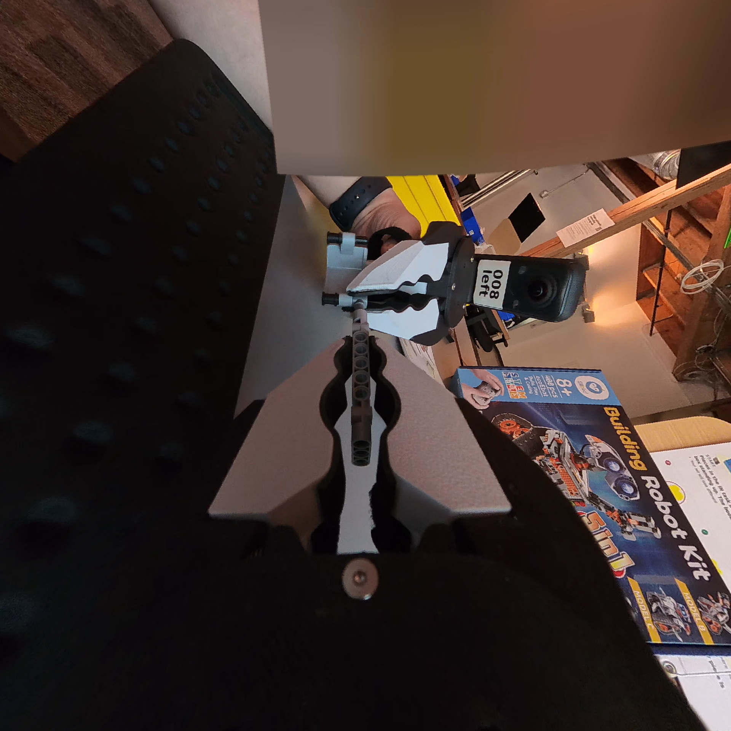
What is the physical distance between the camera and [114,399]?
0.10m

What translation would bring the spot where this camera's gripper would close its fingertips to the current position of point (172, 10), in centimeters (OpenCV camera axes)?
(-13.3, -23.3, 6.0)

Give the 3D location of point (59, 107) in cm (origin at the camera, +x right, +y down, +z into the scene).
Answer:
(-86.3, -72.7, 86.4)

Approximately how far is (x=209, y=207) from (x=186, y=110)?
66mm

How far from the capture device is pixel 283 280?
0.23 meters

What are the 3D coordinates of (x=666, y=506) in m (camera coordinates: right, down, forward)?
(0.340, 0.160, 0.346)

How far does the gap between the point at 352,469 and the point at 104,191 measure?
0.20 metres

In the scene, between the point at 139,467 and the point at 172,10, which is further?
the point at 172,10

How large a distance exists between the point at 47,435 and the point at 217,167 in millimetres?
169

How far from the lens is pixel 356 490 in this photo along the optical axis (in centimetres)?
21.9

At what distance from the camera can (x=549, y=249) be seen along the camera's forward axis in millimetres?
3294

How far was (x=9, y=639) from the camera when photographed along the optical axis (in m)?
0.07

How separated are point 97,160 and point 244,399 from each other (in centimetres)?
11.7

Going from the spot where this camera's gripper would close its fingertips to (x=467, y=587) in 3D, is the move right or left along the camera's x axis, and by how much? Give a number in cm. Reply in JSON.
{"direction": "right", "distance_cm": 1.8}

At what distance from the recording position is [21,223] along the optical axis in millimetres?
95

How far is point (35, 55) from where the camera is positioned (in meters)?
0.86

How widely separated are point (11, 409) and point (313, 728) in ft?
0.33

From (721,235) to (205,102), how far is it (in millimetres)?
5069

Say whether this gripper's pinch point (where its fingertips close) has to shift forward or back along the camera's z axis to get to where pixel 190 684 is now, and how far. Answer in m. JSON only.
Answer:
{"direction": "back", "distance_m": 0.113}

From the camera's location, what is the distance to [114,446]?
0.10 meters

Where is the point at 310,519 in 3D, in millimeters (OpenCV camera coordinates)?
(-13, 35, 71)

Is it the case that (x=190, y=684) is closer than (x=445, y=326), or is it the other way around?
(x=190, y=684)

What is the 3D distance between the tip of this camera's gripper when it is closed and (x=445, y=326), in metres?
0.13

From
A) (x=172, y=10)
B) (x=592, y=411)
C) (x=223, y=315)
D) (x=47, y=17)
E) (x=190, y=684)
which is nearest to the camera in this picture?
(x=190, y=684)

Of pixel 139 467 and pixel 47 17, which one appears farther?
pixel 47 17

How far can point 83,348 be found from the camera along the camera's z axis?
97mm

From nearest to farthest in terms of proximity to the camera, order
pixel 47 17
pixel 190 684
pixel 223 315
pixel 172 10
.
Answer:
pixel 190 684 → pixel 223 315 → pixel 172 10 → pixel 47 17
